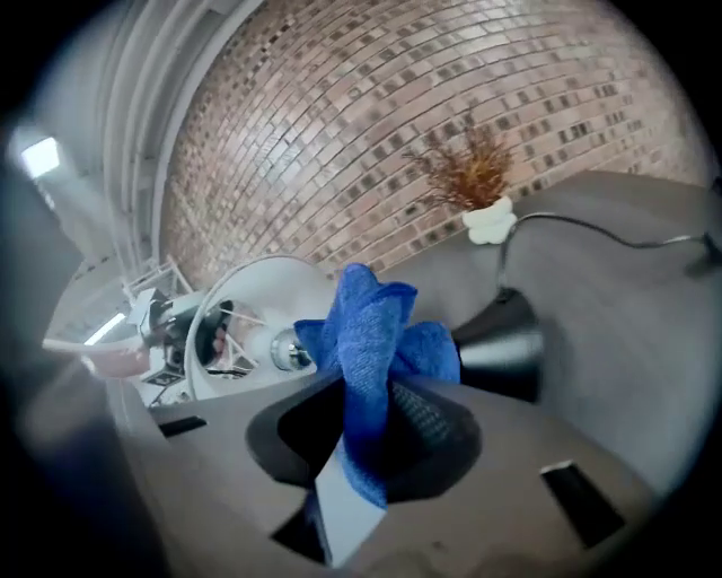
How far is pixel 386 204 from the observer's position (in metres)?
0.60

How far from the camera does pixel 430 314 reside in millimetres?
280

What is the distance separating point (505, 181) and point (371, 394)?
0.38 m

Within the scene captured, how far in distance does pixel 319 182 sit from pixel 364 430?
75.2 cm

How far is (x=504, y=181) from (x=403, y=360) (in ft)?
1.15

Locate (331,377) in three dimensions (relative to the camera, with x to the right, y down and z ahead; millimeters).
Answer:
(-17, 53, 90)

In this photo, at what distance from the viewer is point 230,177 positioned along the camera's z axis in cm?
69.5

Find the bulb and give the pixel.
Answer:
(288, 352)

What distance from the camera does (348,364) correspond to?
95mm

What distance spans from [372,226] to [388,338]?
2.018 feet

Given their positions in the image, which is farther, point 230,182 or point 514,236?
point 230,182

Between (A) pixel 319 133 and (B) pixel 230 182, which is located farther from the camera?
(B) pixel 230 182

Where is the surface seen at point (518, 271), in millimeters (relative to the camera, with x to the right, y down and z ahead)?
(245, -21, 210)

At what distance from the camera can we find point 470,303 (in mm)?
237

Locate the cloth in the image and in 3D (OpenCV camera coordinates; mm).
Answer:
(372,327), at (7, 27, 103)

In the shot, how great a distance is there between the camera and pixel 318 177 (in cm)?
60.8

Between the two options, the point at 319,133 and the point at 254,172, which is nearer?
the point at 319,133

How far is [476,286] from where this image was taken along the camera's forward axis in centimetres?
25.6

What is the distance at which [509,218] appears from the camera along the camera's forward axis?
0.881 feet

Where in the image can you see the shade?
(243, 316)
